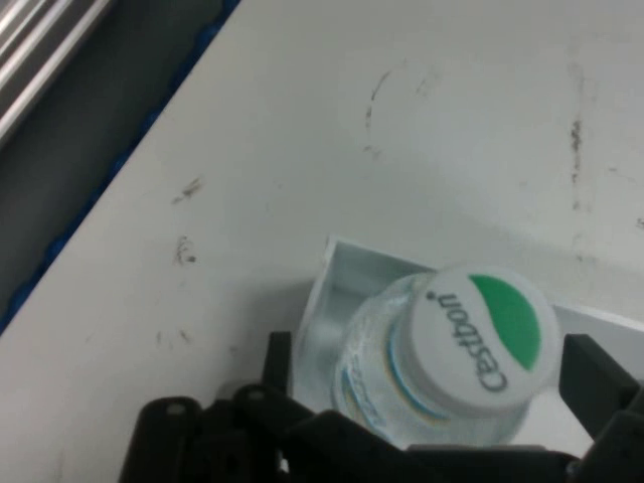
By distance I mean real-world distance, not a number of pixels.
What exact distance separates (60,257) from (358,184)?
0.169 meters

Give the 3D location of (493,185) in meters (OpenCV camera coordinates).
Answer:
(0.097, -0.031, 0.347)

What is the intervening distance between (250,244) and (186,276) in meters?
0.038

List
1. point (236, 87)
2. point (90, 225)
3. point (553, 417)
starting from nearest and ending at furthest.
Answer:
point (553, 417)
point (90, 225)
point (236, 87)

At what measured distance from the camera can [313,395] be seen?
30.7cm

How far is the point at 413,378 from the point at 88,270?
24.6cm

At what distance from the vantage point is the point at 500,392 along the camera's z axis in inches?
4.84

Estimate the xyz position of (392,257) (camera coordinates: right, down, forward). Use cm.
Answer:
(2.9, 0.7, 25.3)

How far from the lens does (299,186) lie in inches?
13.66

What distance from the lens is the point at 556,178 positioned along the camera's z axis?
348 mm

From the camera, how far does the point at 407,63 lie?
14.73 inches

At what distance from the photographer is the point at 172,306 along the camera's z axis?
1.064 ft

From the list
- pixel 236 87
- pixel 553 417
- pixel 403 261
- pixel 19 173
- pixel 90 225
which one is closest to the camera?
pixel 403 261

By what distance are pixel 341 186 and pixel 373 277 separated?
80 millimetres

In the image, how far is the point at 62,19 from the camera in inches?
18.05

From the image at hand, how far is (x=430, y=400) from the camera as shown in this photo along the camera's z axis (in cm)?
13.3

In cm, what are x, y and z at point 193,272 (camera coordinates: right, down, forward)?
(-7.0, 1.7, 33.1)

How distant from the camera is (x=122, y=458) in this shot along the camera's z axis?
300mm

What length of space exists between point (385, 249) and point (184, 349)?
0.393 feet

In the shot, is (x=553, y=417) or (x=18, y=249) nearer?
(x=553, y=417)

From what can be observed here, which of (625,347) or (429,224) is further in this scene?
(429,224)

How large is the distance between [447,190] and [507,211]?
35 mm

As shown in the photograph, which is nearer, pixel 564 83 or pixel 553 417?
pixel 553 417
